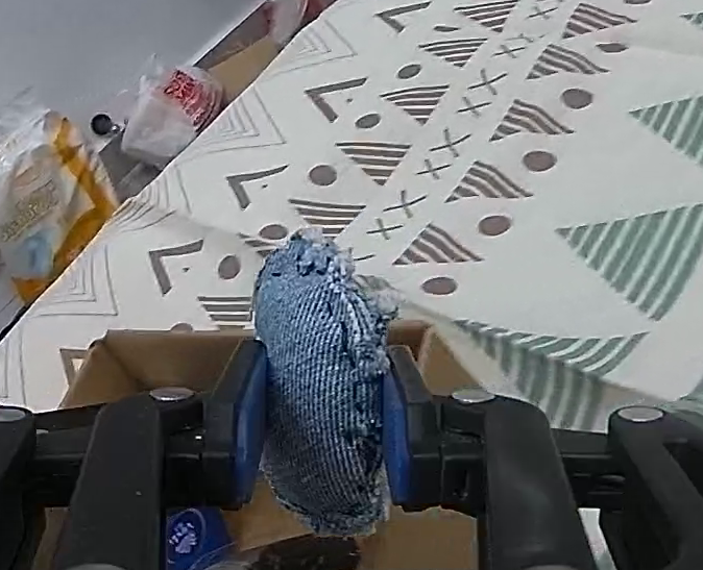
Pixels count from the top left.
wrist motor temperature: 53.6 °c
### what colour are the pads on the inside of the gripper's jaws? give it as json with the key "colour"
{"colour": "blue"}

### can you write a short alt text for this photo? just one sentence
a black gripper holds a frayed denim item above an open cardboard box, beside a patterned cloth.

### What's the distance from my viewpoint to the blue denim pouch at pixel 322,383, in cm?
12.8

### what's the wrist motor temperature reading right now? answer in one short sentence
the wrist motor is at 53.6 °c.

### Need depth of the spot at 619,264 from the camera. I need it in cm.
32.8

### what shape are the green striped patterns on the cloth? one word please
triangular

